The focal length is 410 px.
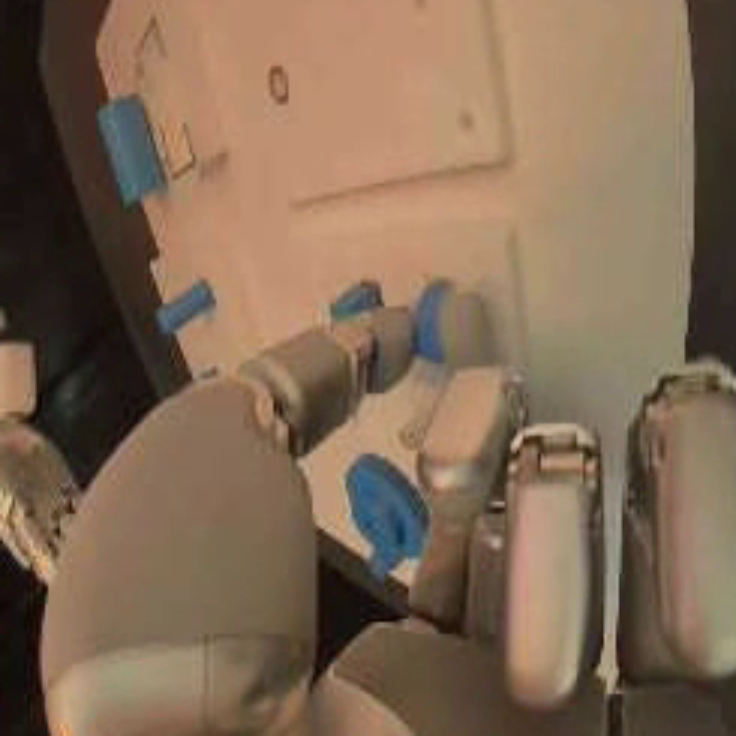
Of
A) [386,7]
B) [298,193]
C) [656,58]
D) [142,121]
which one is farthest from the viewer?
[142,121]

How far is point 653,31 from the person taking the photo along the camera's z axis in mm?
73

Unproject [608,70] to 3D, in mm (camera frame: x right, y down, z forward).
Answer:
(61, -63, 84)

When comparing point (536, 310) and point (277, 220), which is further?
point (277, 220)

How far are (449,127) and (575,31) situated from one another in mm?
43

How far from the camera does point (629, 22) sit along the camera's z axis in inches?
2.97

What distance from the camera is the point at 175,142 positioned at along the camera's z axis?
0.665ft

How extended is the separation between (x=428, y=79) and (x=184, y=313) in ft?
0.66

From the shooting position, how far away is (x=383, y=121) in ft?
0.42

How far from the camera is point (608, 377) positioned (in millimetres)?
121

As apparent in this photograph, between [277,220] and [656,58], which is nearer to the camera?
[656,58]

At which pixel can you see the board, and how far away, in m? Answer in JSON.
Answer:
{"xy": [419, 7], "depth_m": 0.103}

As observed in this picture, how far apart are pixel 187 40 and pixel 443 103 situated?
0.492 ft

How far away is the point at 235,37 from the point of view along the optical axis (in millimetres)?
158

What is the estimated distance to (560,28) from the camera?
0.285 ft

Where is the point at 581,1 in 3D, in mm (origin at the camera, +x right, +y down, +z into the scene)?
(53, -77, 80)

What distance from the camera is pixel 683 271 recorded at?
92 millimetres
